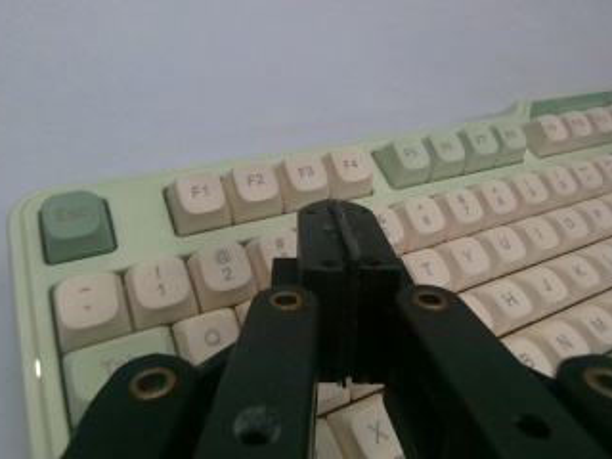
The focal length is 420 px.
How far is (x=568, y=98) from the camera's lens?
0.24 meters

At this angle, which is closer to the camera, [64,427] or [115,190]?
[64,427]

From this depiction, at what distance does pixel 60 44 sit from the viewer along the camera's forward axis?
216mm

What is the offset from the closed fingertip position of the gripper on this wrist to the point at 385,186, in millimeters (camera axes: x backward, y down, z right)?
(-54, -19, 26)

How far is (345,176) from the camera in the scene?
151mm

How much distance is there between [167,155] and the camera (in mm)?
189

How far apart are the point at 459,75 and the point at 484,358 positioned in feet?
0.91

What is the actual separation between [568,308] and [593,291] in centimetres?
1.4

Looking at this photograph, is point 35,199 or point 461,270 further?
point 461,270

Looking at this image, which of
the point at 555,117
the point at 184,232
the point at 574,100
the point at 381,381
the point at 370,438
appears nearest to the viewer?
the point at 381,381

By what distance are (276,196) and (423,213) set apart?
54 millimetres

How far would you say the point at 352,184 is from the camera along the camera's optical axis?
152 millimetres

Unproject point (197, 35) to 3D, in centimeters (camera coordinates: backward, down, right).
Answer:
(-24.9, -11.8, -6.6)

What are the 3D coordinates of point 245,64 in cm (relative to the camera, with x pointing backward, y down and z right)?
(-24.3, -9.8, -3.6)

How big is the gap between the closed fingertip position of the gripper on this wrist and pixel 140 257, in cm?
5.7

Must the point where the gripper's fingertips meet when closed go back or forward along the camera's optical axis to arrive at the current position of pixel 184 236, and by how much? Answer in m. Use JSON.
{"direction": "forward", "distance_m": 0.021}

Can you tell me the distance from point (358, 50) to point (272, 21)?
6.1cm

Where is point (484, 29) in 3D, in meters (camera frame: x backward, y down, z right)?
(-0.344, -0.164, 0.146)

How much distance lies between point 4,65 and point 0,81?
0.038ft

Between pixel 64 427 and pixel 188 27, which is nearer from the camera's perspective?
pixel 64 427

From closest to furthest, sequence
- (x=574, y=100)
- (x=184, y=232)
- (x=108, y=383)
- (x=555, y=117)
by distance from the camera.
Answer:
(x=108, y=383)
(x=184, y=232)
(x=555, y=117)
(x=574, y=100)

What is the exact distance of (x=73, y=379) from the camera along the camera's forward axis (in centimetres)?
9.7

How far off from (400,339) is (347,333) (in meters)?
0.01

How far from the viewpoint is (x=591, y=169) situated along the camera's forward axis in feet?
0.64

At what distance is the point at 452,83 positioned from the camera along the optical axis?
28.3 centimetres

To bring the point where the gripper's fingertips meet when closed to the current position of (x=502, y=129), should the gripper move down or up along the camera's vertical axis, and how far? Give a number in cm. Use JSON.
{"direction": "up", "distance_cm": 4.7}

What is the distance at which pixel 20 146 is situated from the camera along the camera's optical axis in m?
0.17
